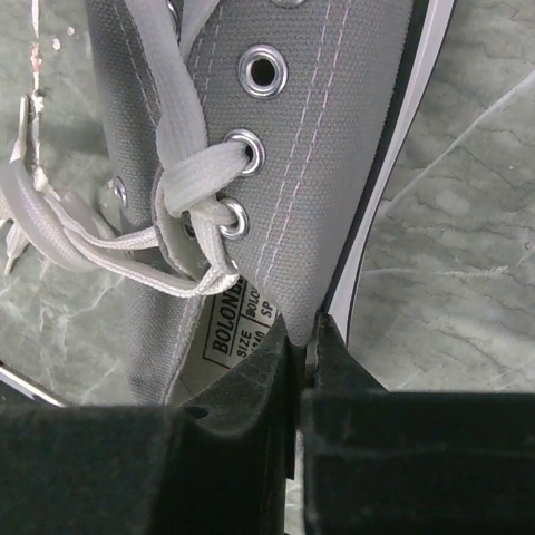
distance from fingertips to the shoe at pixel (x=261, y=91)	3.0 inches
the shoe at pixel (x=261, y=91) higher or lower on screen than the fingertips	higher
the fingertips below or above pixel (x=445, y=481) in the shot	above
